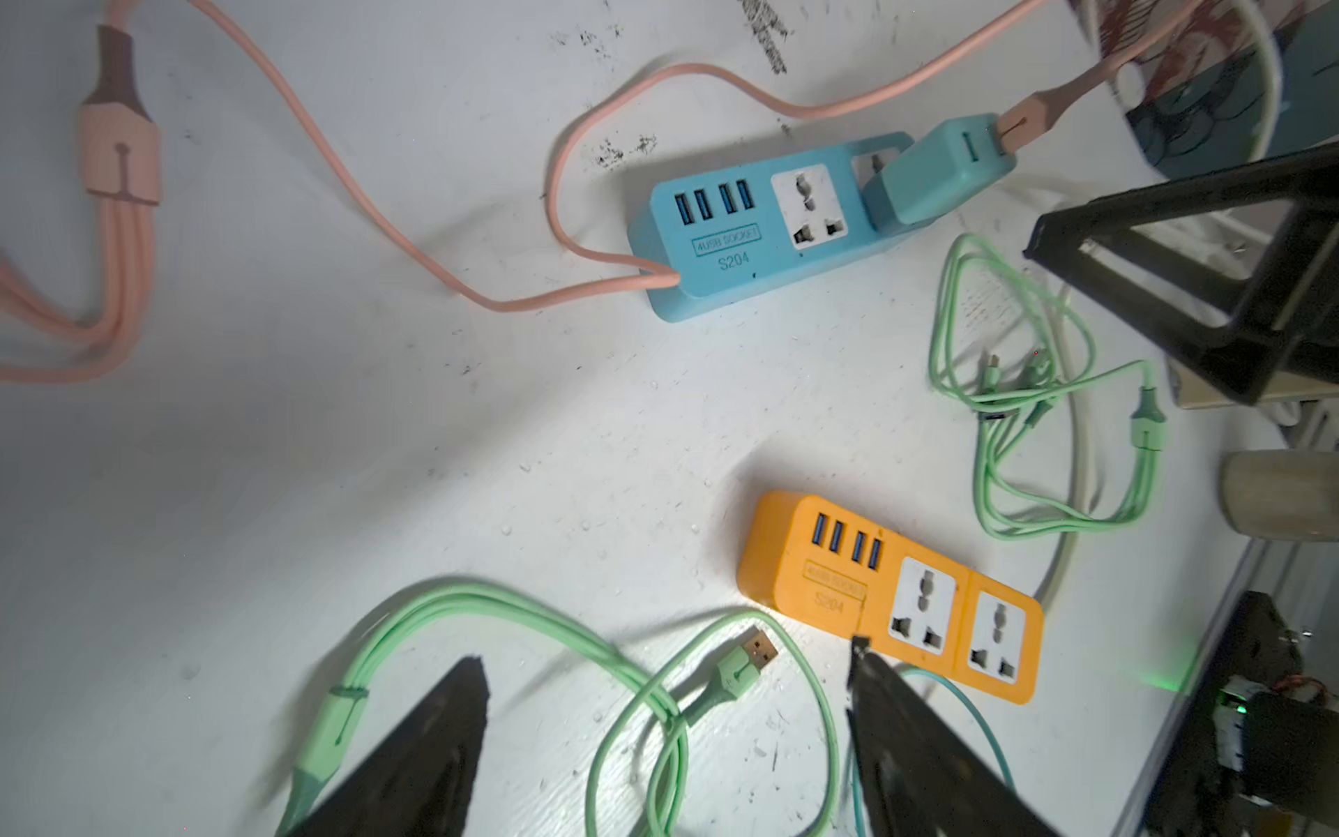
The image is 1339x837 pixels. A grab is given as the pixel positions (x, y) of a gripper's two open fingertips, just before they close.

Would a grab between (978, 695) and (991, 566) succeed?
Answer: No

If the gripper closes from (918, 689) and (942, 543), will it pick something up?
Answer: Yes

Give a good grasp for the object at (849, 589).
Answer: [[867, 671], [900, 522]]

